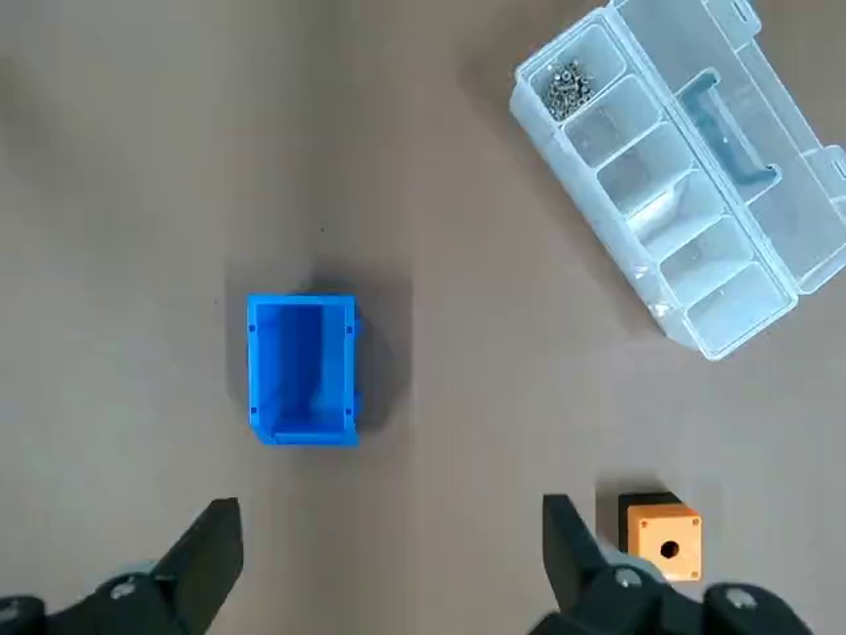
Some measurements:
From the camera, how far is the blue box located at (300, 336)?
60.8 centimeters

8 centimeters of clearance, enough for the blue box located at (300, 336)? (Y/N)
N

